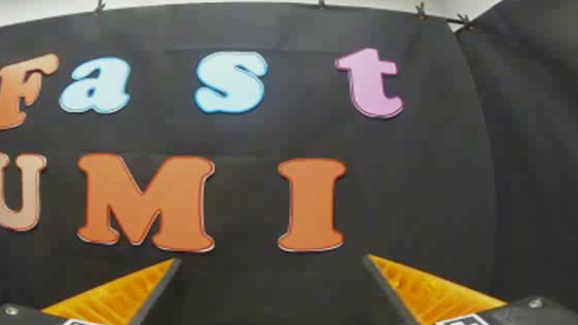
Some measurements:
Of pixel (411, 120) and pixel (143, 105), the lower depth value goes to pixel (143, 105).
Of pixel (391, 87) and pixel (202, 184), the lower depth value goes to pixel (202, 184).
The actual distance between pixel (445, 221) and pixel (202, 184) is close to 61 centimeters.
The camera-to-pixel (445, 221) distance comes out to 72 centimeters.
